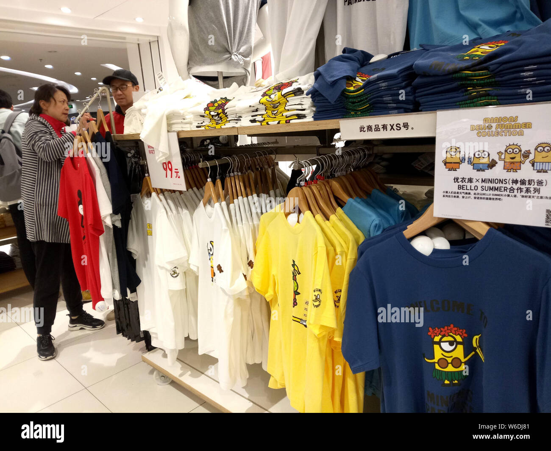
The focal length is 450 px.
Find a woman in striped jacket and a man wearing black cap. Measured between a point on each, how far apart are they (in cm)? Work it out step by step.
Woman in striped jacket: at (45, 214), depth ≈ 236.9 cm
Man wearing black cap: at (120, 97), depth ≈ 259.1 cm
Gap across the image ≈ 74.3 cm
Depth gap = 259.1 - 236.9 = 22.2 cm
Distance = √(gap across the image² + depth gap²) = √(74.3² + 22.2²) = 77.5 cm
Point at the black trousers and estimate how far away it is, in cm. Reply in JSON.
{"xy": [49, 283], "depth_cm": 254.0}
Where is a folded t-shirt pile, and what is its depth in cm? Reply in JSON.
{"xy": [364, 84], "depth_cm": 129.6}
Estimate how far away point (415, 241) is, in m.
1.29
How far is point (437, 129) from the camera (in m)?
1.21
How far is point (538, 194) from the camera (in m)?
1.13
